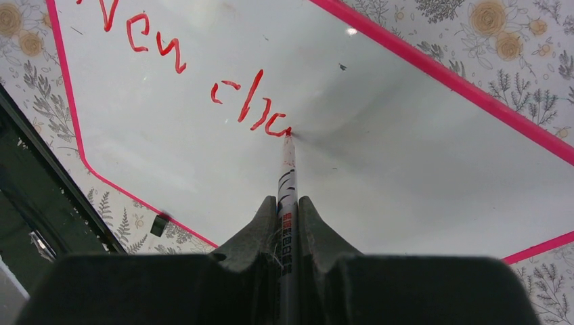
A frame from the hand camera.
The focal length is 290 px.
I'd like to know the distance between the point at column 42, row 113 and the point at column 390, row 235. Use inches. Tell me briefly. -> Looks like 16.8 in.
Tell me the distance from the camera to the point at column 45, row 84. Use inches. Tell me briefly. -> About 14.1 in from the camera.
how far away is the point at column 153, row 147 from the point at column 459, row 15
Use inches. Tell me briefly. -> That's roughly 14.3 in.
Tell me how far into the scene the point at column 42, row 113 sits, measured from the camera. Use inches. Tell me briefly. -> Approximately 14.2 in.
